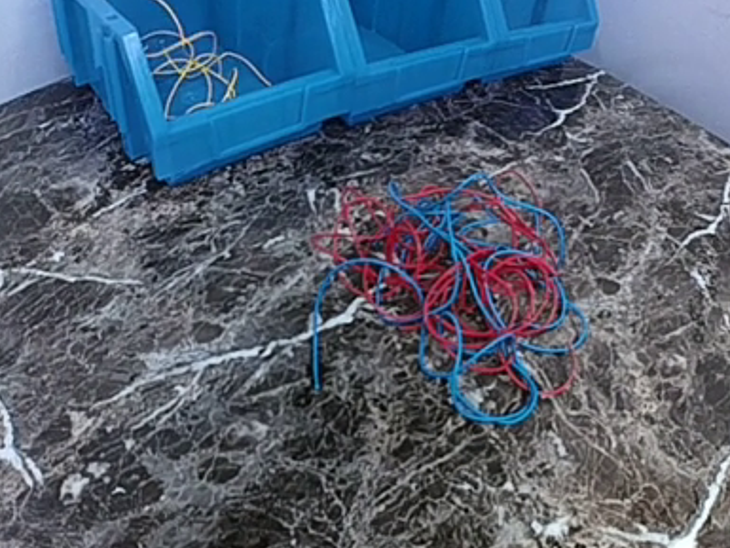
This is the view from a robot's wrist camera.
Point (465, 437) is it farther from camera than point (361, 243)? no
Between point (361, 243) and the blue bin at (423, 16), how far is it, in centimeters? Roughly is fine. 27 cm
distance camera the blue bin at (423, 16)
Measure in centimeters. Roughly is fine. 56 cm
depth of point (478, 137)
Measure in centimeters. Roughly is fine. 51 cm
